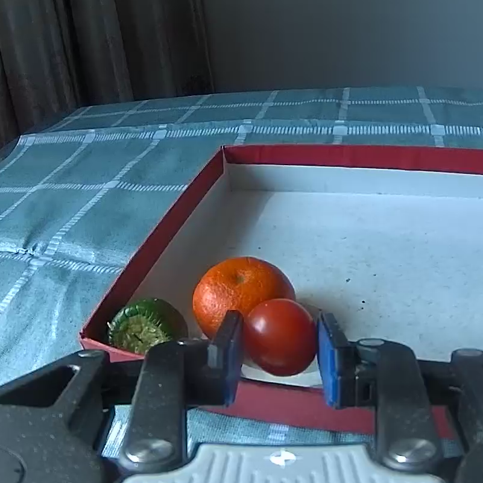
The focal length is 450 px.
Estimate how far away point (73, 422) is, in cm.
6.7
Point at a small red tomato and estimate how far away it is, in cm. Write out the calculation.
Pixel: (278, 326)
Edge pixels: (280, 298), (280, 375)
Size in pixels = 375 - 298 = 77 px
Physical size ~ 2.4 cm
Depth = focal length * physical size / size in pixels = 450 * 2.4 / 77 = 14.0 cm
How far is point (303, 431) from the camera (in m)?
0.16
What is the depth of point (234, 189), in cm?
31.7
